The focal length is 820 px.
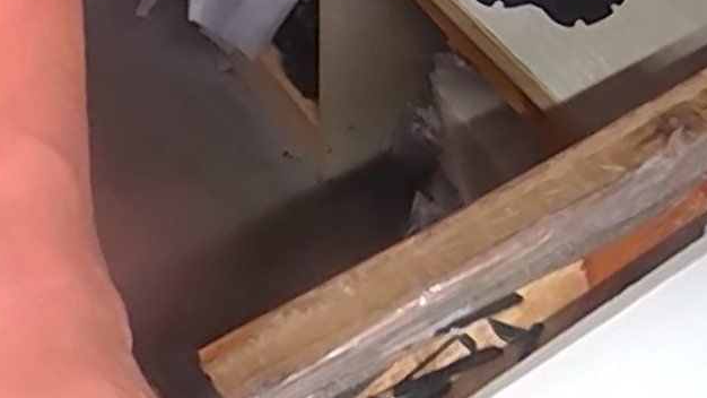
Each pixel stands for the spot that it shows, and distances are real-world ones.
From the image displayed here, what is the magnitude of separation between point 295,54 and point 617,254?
3.437ft

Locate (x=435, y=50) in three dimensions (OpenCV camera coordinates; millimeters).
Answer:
(134, -242, 1322)

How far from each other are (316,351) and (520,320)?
94 mm

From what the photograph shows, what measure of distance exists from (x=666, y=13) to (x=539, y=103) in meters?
0.17

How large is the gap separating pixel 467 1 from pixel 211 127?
37.83 inches

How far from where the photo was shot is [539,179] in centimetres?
37.2

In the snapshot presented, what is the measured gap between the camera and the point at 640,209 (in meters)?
0.38

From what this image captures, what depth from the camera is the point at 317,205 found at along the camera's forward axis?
1.49m

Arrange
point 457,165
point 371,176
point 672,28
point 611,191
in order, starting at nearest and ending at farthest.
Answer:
point 611,191, point 672,28, point 457,165, point 371,176

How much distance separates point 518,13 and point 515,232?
0.41 meters

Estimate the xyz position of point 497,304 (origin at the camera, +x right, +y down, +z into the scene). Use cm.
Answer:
(6.3, 4.6, 36.1)

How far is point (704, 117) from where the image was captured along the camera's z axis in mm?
389

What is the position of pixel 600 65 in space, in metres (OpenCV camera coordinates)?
(0.213, -0.115, 0.694)

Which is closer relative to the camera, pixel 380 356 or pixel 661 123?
pixel 380 356

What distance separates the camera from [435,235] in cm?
35.8

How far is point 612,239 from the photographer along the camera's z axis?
377mm

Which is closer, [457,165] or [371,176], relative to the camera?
[457,165]

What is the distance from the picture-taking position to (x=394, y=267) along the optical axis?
1.142 ft

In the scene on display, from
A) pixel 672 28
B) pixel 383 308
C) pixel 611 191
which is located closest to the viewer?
pixel 383 308

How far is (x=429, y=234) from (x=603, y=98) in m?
0.36

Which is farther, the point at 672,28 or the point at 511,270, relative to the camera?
the point at 672,28

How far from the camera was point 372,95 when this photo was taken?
132.8cm

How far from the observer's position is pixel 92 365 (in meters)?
0.20
